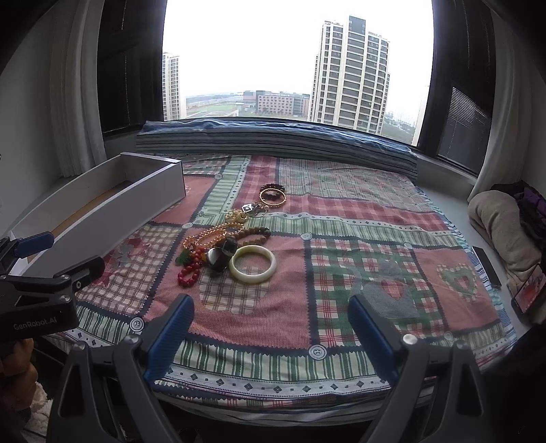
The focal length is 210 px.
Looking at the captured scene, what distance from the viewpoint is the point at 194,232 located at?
403 mm

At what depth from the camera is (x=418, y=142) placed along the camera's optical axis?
30.28 inches

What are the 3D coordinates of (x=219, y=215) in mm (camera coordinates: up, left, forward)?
(43, 111, 451)

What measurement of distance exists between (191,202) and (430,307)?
1.848 ft

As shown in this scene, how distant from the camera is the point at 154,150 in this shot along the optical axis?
737 millimetres

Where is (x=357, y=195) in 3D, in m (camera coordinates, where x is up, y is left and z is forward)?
(0.115, -0.253, 0.564)

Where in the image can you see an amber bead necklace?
(213, 233)

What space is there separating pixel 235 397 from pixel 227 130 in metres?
0.786

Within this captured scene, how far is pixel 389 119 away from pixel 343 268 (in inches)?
32.95

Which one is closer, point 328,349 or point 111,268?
point 328,349

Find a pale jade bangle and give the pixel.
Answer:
(253, 262)

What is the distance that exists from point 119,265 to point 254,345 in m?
0.288

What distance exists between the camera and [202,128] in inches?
27.79

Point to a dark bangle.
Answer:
(220, 257)

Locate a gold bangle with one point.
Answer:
(273,197)

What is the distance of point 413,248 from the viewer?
1.324ft

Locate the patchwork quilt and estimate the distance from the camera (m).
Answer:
(358, 238), 0.416 m

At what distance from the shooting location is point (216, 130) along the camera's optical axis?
70.4 cm

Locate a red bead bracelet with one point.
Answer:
[188,270]

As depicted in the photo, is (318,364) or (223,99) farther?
(223,99)

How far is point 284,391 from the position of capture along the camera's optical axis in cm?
19.1

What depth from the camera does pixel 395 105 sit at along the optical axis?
70.0 cm

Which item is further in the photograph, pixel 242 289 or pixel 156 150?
pixel 156 150
